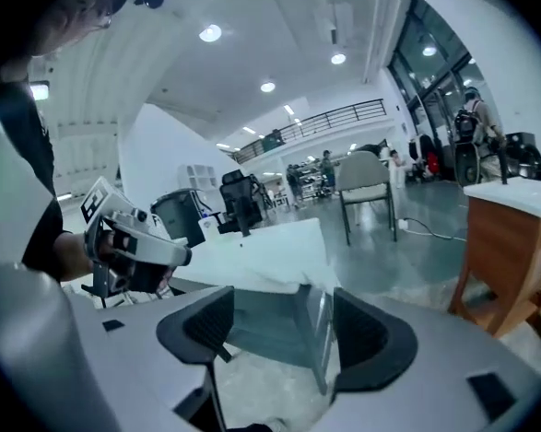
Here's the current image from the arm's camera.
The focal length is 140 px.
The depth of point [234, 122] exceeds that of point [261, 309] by 20.1 feet.
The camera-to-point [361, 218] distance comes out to 5.9 feet.
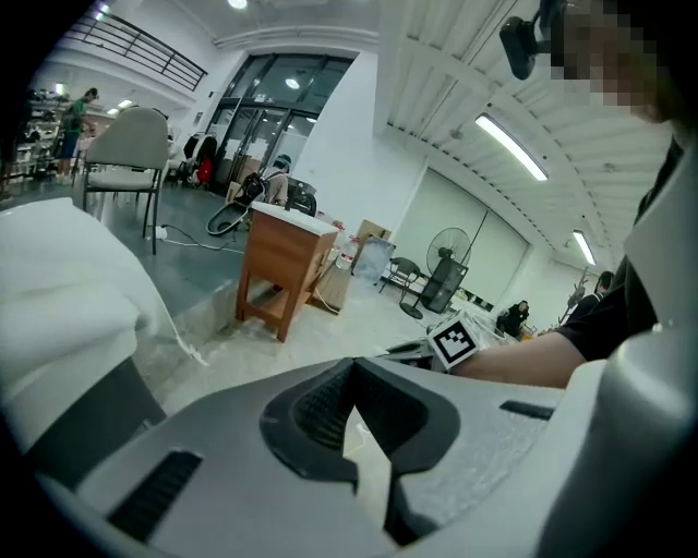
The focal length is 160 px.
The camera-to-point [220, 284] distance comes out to 2.6 feet.
